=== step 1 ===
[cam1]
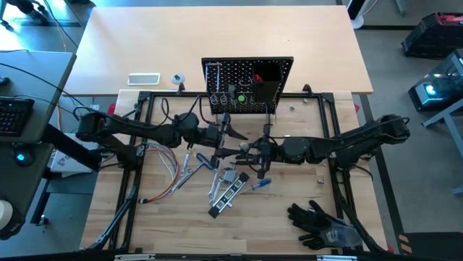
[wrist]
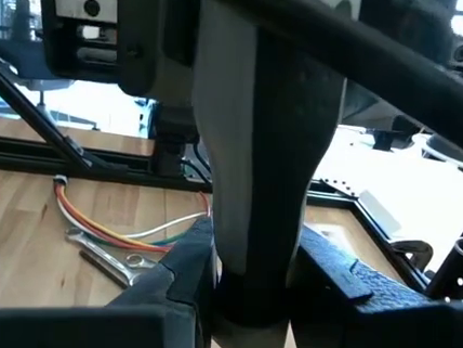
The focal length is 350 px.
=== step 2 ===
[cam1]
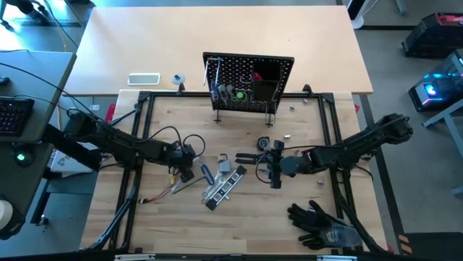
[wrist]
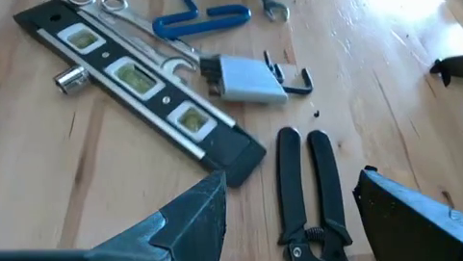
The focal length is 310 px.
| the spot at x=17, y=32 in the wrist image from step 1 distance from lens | 1891 millimetres |
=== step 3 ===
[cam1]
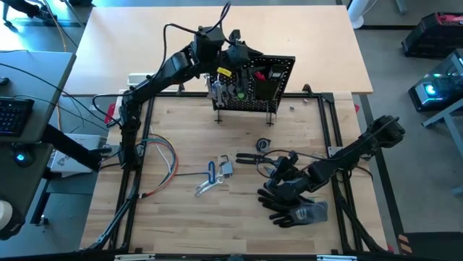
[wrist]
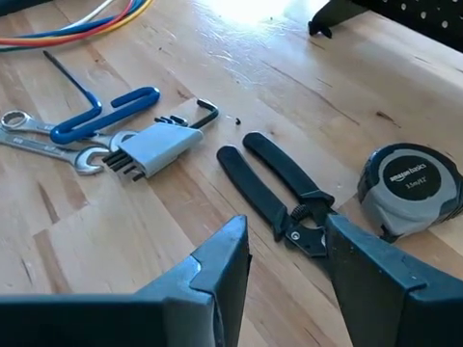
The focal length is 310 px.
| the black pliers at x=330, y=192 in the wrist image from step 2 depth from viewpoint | 220 millimetres |
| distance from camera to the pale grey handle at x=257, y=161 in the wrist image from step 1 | 71 millimetres |
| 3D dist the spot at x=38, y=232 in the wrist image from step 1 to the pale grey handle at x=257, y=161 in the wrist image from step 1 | 448 millimetres |
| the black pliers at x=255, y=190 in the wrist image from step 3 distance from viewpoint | 232 millimetres |
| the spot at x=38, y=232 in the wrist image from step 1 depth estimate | 433 millimetres |
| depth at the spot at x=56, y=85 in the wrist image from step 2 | 246 millimetres |
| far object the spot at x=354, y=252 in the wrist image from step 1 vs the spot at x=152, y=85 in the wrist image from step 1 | The spot at x=354, y=252 in the wrist image from step 1 |
